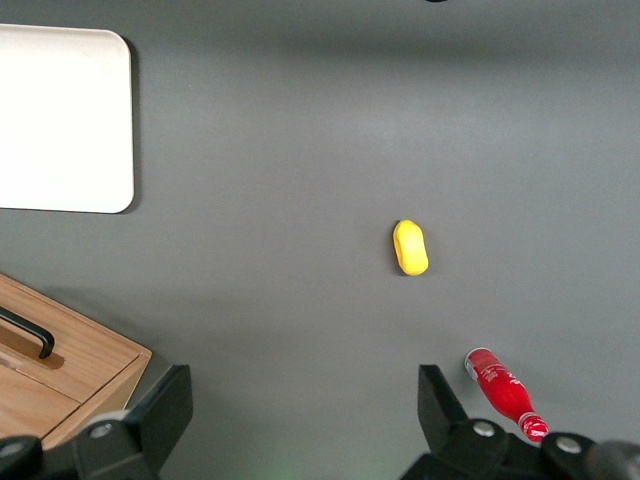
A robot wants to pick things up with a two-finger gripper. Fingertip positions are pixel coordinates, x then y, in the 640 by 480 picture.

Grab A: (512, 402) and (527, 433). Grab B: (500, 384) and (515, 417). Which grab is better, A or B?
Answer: A

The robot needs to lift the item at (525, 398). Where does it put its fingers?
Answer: [[500, 427], [550, 404]]

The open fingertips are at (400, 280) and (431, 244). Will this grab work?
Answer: Yes

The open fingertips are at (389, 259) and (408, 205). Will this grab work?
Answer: No

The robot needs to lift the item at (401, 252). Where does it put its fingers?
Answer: [[388, 251], [426, 243]]

